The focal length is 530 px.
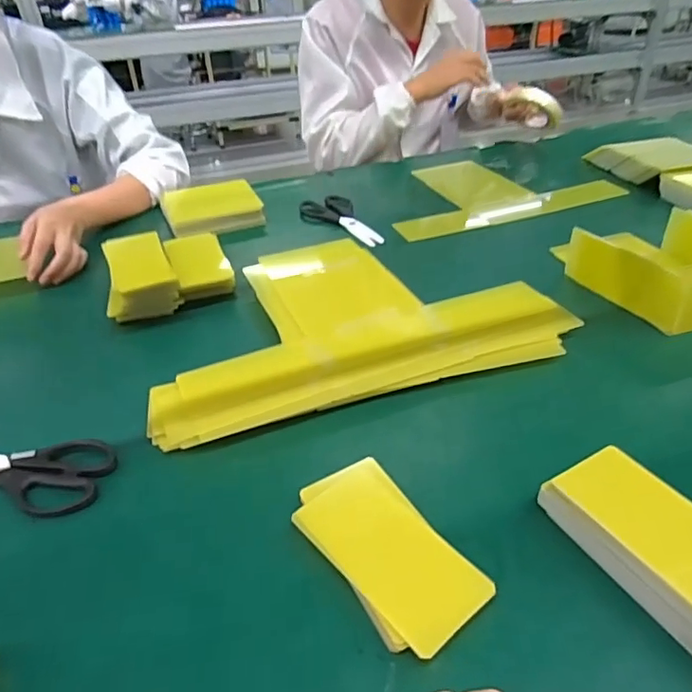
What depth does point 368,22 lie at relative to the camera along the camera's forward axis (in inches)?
41.79

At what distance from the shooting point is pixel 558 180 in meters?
1.121

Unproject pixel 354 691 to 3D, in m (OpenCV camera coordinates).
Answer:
(0.005, 0.206, 0.318)

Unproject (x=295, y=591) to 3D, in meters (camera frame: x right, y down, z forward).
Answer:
(-0.035, 0.168, 0.365)

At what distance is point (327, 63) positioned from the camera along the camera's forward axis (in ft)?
3.374

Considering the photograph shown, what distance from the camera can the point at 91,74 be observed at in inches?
34.96

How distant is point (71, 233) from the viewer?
2.403ft

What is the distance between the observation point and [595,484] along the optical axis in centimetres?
38.3

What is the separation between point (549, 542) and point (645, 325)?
34.1 cm

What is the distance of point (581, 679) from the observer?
1.031 feet

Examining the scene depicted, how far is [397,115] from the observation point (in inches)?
41.42

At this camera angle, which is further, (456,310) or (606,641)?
(456,310)

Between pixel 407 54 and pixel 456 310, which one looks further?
pixel 407 54

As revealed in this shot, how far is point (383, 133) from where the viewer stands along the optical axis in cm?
106.9

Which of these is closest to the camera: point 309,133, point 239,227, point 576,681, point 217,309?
point 576,681

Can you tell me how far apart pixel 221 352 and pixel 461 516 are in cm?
37.9

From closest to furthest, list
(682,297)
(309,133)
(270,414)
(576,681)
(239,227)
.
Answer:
(576,681), (270,414), (682,297), (239,227), (309,133)

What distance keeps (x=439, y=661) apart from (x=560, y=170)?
107.7 centimetres

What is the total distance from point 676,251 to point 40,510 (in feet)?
2.510

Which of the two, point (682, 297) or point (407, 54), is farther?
point (407, 54)

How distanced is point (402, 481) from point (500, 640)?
148 mm

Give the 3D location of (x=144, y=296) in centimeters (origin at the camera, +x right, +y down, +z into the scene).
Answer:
(-23.4, -5.8, 62.0)

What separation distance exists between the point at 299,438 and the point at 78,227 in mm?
523
